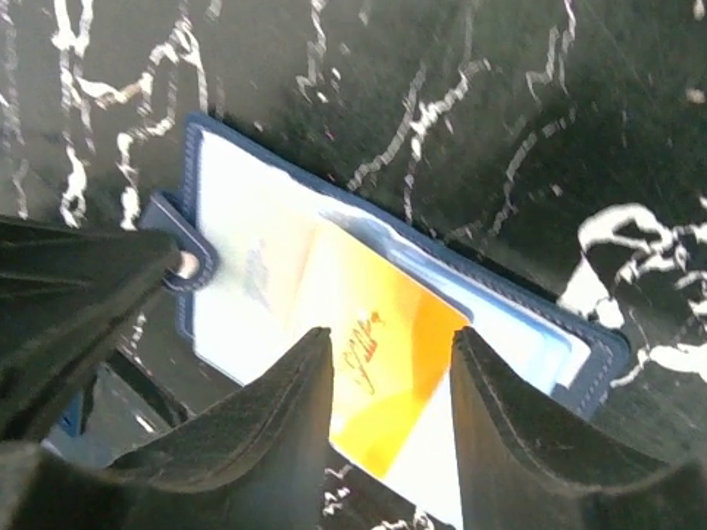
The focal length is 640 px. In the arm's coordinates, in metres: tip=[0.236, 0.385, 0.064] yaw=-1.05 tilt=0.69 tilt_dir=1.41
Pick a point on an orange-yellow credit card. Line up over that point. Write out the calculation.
Orange-yellow credit card: at (394, 323)
Where the gripper would land: (449, 261)
Error right in the image ≈ -0.016 m
Error up in the image ≈ -0.023 m
Image right, in the arm's axes = (cos(yaw), sin(yaw)) = (cos(-1.05), sin(-1.05)) = (0.498, -0.867)
Image up, in the arm's axes = (-sin(yaw), cos(yaw)) = (0.867, 0.498)
Move = error right × image right + error up × image up = -0.016 × (0.498, -0.867) + (-0.023) × (0.867, 0.498) = (-0.028, 0.002) m
Goal = tip + move = (0.236, 0.385) + (-0.028, 0.002) = (0.208, 0.387) m
Length of the move = √((-0.028)² + 0.002²) = 0.028 m
Already lined up (within 0.02 m)? 0.028 ≥ 0.02, so no
